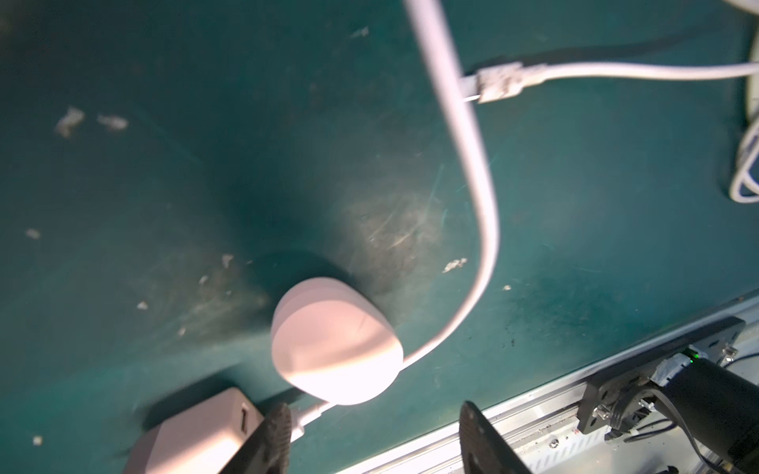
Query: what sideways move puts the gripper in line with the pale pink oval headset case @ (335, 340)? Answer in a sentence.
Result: The off-center distance of the pale pink oval headset case @ (335, 340) from the gripper centerline is 0.015 m left.
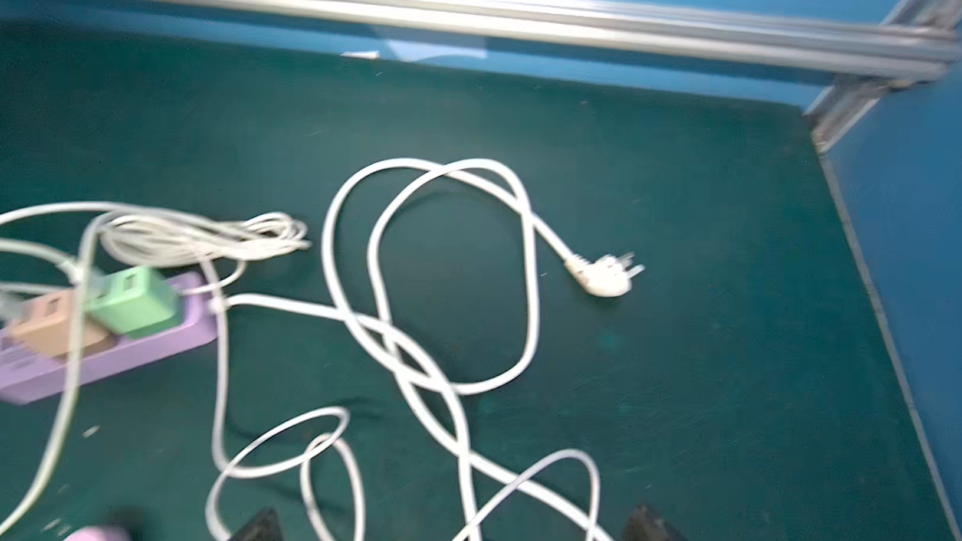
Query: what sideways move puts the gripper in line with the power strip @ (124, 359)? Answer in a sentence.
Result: The off-center distance of the power strip @ (124, 359) from the gripper centerline is 0.261 m left.
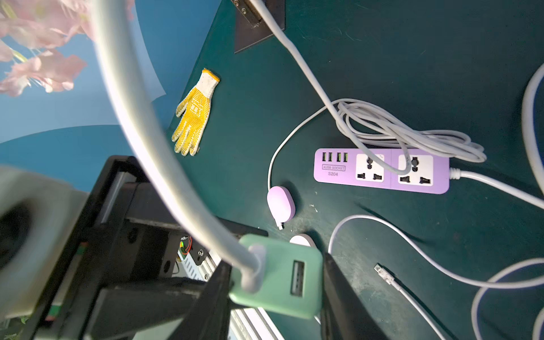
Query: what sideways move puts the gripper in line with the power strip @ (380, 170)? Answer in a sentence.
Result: The off-center distance of the power strip @ (380, 170) from the gripper centerline is 0.140 m right.
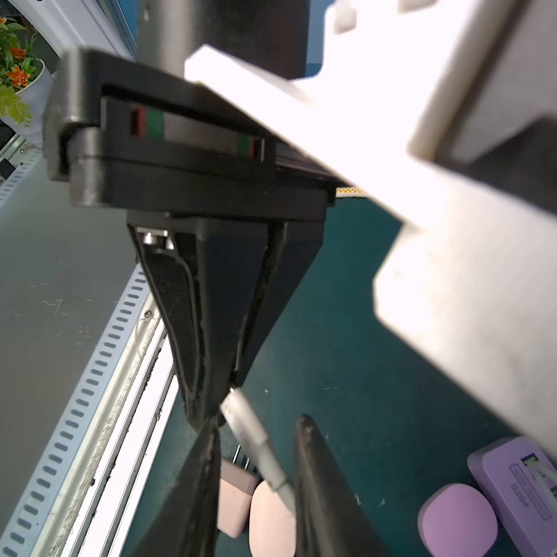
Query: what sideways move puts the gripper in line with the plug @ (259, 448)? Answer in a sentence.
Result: The off-center distance of the plug @ (259, 448) from the gripper centerline is 0.002 m right.
